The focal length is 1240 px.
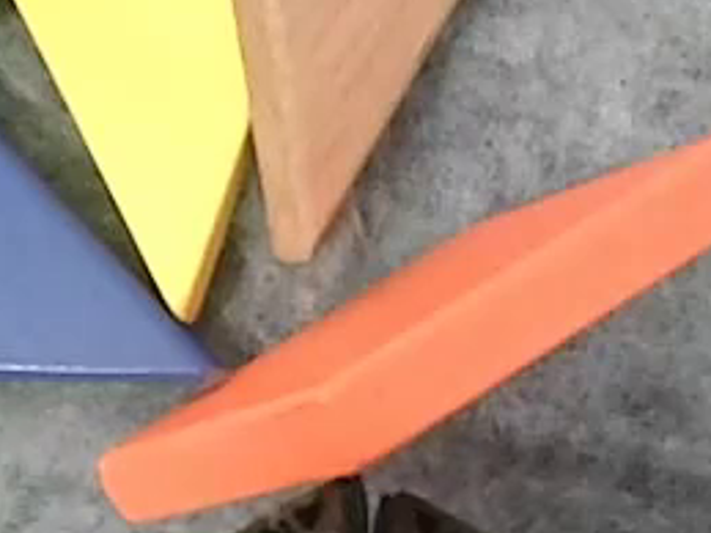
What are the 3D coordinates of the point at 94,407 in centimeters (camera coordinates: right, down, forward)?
(-2.8, 1.5, 13.5)

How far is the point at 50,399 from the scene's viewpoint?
0.135 meters

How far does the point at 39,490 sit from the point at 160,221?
31 mm

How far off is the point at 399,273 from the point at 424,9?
29mm

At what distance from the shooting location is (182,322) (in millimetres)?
134

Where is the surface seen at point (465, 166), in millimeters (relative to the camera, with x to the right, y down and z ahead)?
(12, -11, 138)

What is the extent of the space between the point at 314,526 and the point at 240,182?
40 millimetres

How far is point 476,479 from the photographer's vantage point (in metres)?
0.134

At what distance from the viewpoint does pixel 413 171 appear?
0.452 ft

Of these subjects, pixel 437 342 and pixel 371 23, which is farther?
pixel 371 23

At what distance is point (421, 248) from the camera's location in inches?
5.38

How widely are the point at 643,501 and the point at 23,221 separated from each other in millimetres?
71

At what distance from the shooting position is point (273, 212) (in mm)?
134

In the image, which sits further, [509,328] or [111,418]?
[111,418]

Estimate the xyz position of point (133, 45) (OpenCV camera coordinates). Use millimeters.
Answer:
(-24, -24, 138)

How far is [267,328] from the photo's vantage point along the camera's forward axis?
0.449ft

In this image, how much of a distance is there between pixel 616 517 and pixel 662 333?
21mm

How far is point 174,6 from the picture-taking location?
0.138 m

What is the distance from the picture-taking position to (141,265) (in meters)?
0.138

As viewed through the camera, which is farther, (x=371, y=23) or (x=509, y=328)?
(x=371, y=23)

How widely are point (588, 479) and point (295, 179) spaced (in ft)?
0.147
